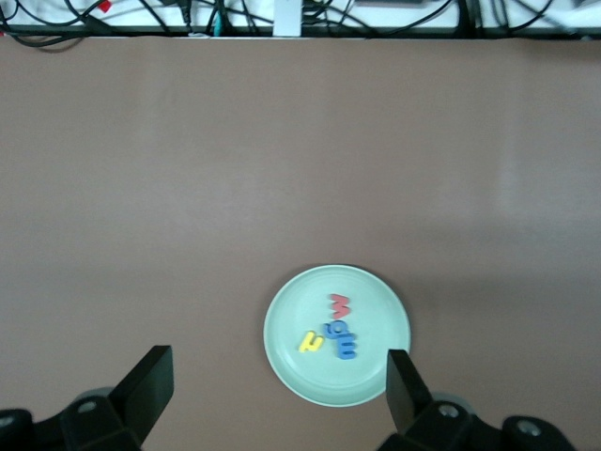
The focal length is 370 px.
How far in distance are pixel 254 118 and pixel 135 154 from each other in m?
0.187

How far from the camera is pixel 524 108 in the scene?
0.501m

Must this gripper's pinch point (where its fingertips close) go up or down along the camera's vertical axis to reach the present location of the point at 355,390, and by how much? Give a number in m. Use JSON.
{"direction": "down", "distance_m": 0.166}

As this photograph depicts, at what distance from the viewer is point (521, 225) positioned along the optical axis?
1.658 feet

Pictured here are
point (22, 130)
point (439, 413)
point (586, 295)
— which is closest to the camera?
point (439, 413)

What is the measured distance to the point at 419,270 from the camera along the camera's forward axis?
20.36 inches

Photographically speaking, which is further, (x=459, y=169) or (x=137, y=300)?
(x=137, y=300)

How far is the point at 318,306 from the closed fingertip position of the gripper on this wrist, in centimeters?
36.5

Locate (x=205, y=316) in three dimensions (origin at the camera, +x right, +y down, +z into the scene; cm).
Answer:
(-14.7, 12.9, 54.2)

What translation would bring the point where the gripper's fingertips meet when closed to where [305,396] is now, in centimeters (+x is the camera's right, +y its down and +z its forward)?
(1.3, 17.3, 34.5)

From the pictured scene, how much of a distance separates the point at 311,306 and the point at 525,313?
0.990ft

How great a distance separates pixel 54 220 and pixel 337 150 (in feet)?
1.455

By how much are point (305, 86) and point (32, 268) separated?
1.644ft

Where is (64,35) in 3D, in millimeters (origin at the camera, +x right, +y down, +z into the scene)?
(-362, -294, 546)

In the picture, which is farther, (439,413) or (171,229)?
(171,229)

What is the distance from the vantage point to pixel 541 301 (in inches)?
19.93

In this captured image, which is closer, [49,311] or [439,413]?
[439,413]

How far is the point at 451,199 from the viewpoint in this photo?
0.511m

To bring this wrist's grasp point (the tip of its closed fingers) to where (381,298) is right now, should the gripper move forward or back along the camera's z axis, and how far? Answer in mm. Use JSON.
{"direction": "forward", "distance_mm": 347}

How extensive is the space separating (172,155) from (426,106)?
1.230 ft

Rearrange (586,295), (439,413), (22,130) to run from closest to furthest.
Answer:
(439,413), (586,295), (22,130)

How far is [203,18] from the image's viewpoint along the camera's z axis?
533 millimetres

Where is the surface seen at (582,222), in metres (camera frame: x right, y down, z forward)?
(0.387, -0.010, 0.499)

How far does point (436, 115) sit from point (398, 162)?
8.4 cm

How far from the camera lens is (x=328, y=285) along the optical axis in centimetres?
52.3

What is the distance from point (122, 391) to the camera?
4.54 inches

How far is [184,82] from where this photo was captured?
53.5 cm
